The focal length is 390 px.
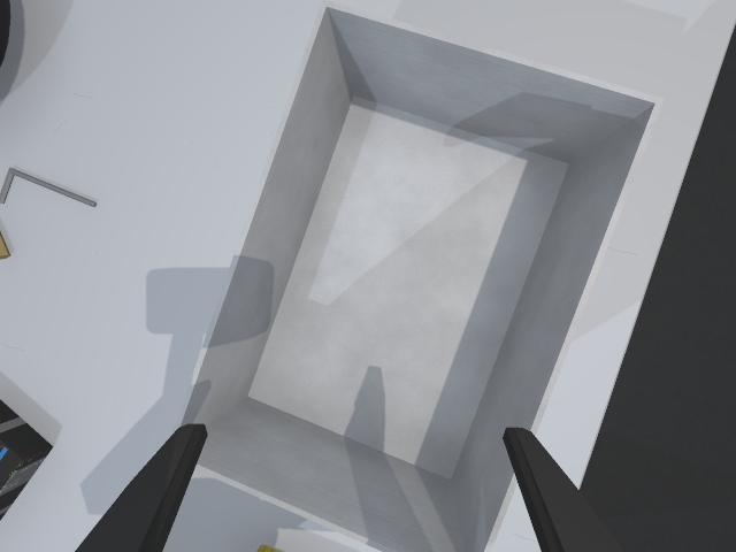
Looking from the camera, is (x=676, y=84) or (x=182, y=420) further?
(x=676, y=84)

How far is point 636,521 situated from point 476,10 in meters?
1.057

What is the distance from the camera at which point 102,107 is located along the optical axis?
279mm

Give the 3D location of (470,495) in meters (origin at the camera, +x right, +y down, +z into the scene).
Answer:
(0.054, 0.114, 0.204)

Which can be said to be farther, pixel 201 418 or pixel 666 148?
pixel 666 148

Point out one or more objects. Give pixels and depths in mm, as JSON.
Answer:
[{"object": "hex key", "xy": [40, 183], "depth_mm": 280}]

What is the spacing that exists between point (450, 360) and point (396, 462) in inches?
2.85

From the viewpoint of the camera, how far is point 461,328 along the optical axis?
249mm

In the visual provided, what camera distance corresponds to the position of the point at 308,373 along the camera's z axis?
260mm

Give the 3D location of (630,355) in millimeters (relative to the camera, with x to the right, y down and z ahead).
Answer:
(572, 174, 852)

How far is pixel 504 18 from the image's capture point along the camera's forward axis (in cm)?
25.0

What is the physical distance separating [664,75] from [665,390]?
84.5 cm

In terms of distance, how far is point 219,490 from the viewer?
0.883 ft

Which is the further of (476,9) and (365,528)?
(476,9)

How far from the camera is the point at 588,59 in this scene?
0.801 feet

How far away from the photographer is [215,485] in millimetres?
269

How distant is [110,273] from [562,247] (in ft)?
0.962

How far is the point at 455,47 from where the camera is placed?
0.551 feet
